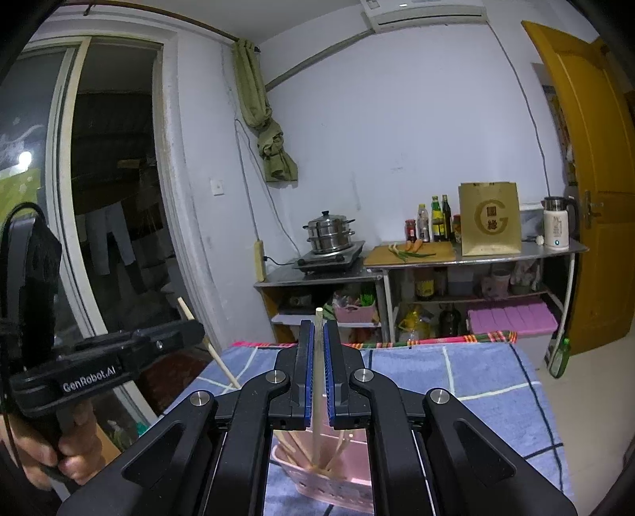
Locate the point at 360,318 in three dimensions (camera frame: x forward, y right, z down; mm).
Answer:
(1225, 228, 266)

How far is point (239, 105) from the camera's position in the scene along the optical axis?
1303mm

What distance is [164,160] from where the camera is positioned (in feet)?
3.345

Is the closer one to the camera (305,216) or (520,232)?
(520,232)

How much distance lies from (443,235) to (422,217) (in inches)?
6.66

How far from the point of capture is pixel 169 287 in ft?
7.550

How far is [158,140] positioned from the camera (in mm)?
1014

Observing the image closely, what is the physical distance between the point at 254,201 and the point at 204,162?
0.418 meters

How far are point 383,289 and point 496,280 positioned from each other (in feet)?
2.371

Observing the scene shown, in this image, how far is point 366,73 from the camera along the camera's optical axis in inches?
46.79

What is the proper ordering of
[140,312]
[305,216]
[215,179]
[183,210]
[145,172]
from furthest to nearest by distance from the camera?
[140,312], [145,172], [305,216], [215,179], [183,210]

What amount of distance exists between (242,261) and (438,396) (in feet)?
4.412

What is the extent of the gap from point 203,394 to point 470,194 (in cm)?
109.0

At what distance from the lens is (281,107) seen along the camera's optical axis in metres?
1.493

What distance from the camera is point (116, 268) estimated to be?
8.064ft

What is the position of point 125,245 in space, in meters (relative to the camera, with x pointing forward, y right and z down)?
(2.007, -2.022, -0.222)

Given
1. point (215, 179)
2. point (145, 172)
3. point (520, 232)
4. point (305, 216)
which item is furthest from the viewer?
point (145, 172)

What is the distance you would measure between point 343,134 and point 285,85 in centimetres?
61.8

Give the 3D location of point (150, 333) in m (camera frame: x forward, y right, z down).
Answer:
(0.125, -0.105, 0.042)

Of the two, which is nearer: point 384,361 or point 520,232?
point 384,361

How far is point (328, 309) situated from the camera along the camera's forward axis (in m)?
1.359

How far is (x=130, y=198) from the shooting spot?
2.262 metres

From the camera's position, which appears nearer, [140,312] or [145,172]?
[145,172]
